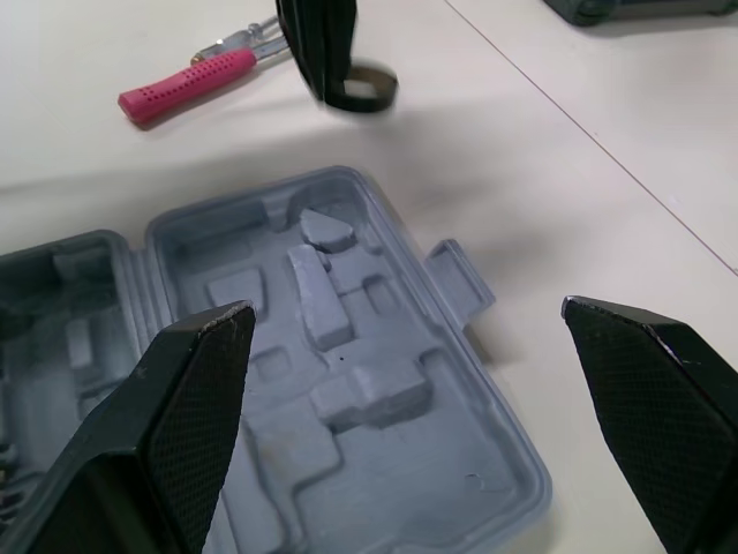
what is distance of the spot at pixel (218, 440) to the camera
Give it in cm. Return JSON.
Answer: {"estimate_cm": 7.7}
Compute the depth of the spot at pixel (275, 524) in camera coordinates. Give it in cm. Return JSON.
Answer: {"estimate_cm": 16.3}
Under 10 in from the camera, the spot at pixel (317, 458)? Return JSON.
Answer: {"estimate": true}
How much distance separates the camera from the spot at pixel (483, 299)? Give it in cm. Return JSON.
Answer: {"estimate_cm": 20.2}
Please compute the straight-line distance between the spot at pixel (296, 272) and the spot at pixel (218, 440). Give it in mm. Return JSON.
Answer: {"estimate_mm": 152}
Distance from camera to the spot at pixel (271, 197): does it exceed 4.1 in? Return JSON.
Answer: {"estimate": true}
